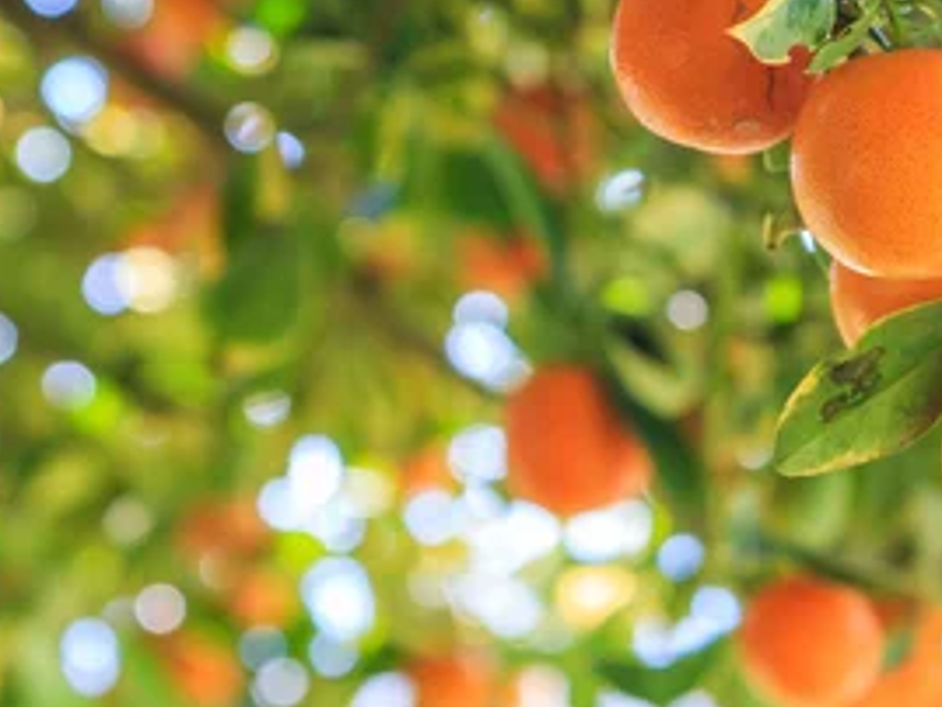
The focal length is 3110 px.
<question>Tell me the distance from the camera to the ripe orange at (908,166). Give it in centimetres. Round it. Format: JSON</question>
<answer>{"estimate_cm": 83}</answer>
